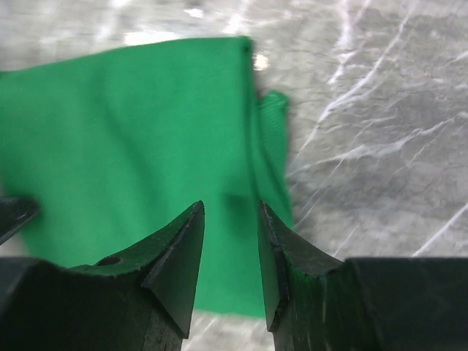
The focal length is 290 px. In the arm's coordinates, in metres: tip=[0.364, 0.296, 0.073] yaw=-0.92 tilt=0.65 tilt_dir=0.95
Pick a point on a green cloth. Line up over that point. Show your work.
Green cloth: at (131, 146)
Where the gripper would land: (242, 191)
Offset right in the image: about -0.071 m
Offset up in the image: about 0.027 m
Image right, in the arm's axes = (cos(yaw), sin(yaw)) = (cos(-0.92), sin(-0.92)) = (0.606, -0.796)
Image up, in the arm's axes = (-sin(yaw), cos(yaw)) = (0.796, 0.606)
Move = offset right * image right + offset up * image up = -0.071 * (0.606, -0.796) + 0.027 * (0.796, 0.606) = (-0.022, 0.073) m
Goal = tip + move = (0.364, 0.296) + (-0.022, 0.073) = (0.342, 0.369) m
Distance to move = sqrt((-0.022)^2 + 0.073^2) = 0.076 m
Already lined up (within 0.02 m)? 0.076 >= 0.02, so no
